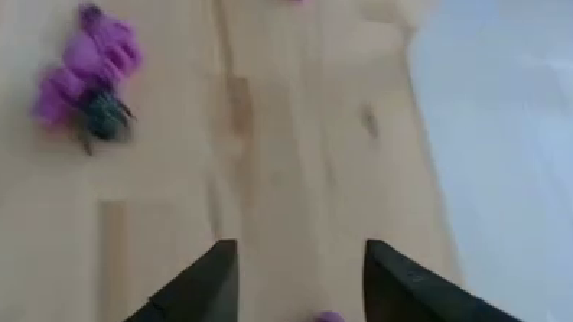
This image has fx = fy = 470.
(1) How far does pixel (54, 48) lie from the point of view of this shot?
(A) 0.100 meters (B) 0.198 meters
Solution: B
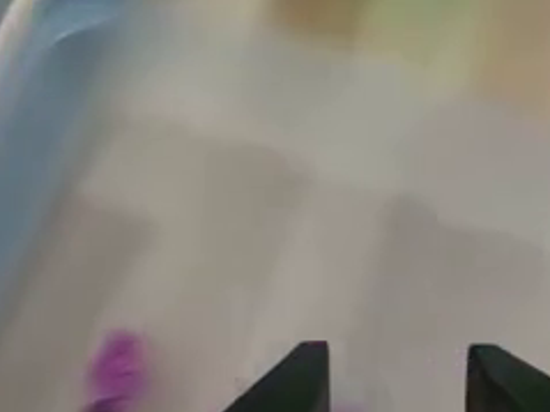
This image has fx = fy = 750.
(2) How far does pixel (56, 346) lie from the point of view of this shot?
(A) 0.253 meters (B) 0.107 meters (C) 0.165 meters
Solution: A
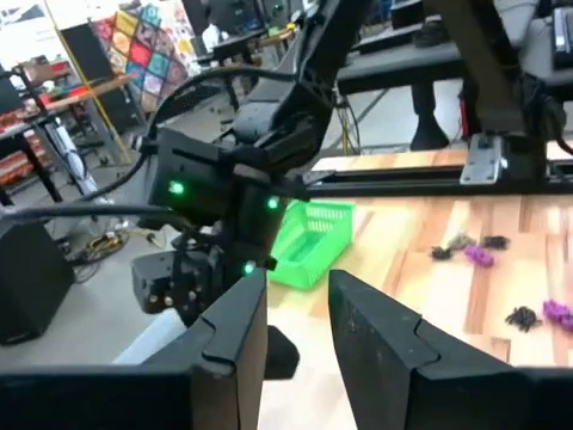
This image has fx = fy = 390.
(3) How far does pixel (196, 116) lie from the point of view of this shot?
(A) 5.654 meters (B) 3.053 meters (C) 10.473 meters
Solution: A
